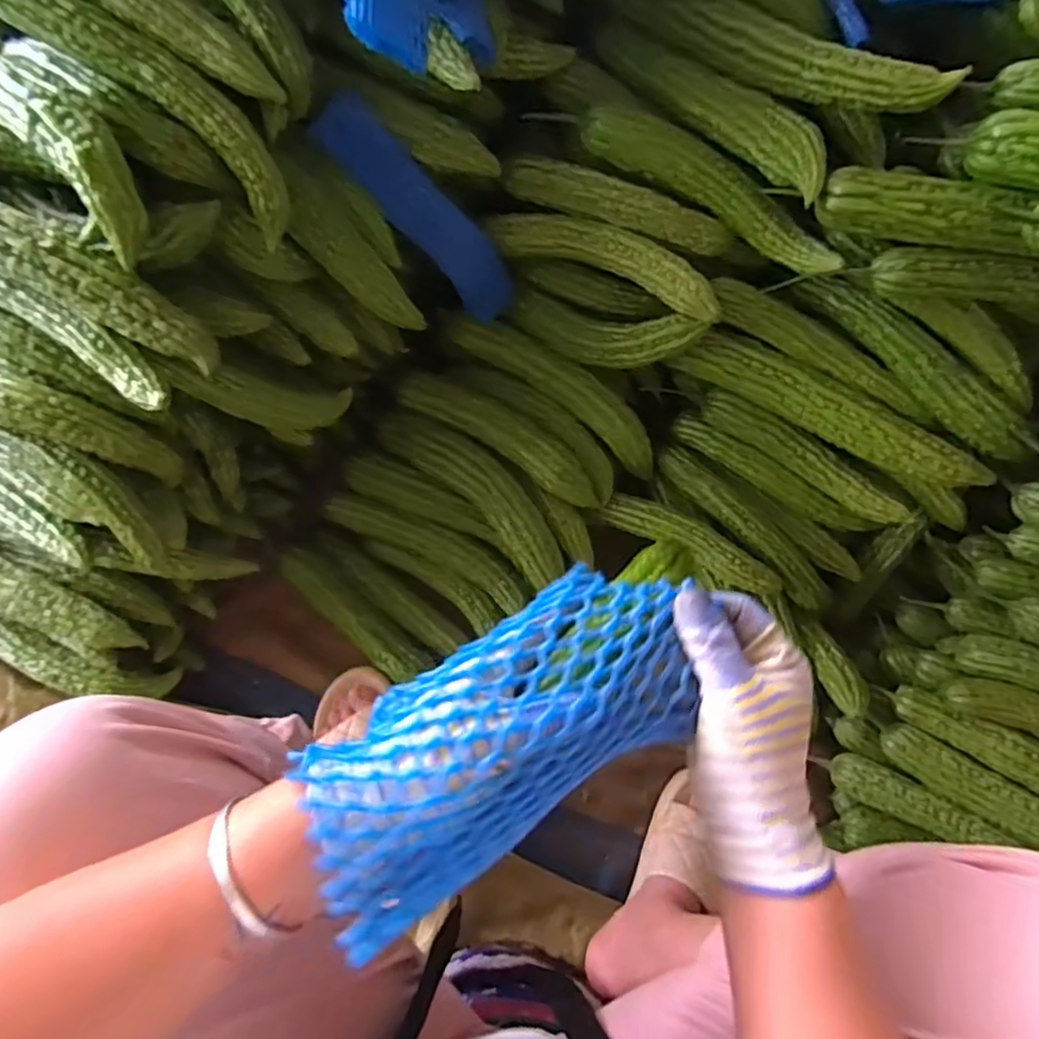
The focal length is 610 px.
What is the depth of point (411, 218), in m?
0.568
